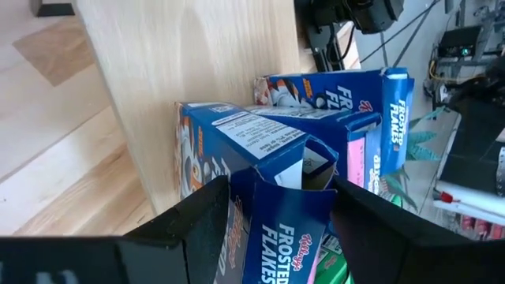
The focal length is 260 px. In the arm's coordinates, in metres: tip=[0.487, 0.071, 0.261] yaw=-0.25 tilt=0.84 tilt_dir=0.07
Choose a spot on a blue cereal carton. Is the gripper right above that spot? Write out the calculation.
Blue cereal carton: at (286, 225)
Going straight down, the gripper lands at: (196, 165)
Gap right in the picture ≈ -0.016 m (as if seen from straight overhead; perspective puts the point's pixel right of the landing spot)
Gap up in the picture ≈ -0.007 m
Picture right, in the arm's axes = (cos(yaw), sin(yaw)) = (cos(-0.25), sin(-0.25)) = (0.969, -0.247)
Picture up, in the arm's axes = (-sin(yaw), cos(yaw)) = (0.247, 0.969)
Move = gap right × picture right + gap up × picture up = -0.016 × (0.969, -0.247) + (-0.007) × (0.247, 0.969) = (-0.017, -0.003) m
Goal = tip + move = (0.487, 0.071) + (-0.017, -0.003) = (0.470, 0.068) m
Length of the move = √((-0.017)² + (-0.003)²) = 0.017 m
Lined up (within 0.02 m)? 0.017 < 0.02, so yes
